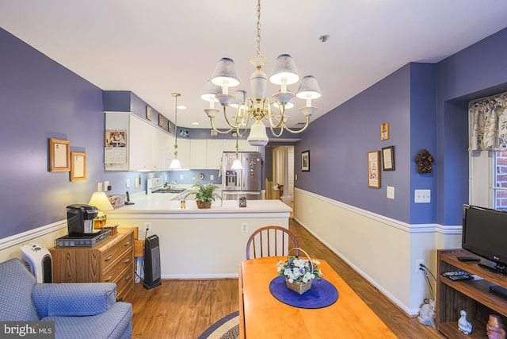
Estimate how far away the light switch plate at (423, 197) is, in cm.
235.0
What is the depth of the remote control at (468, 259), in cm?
202.5
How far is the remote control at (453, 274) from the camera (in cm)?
212.7
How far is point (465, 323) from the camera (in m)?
2.035
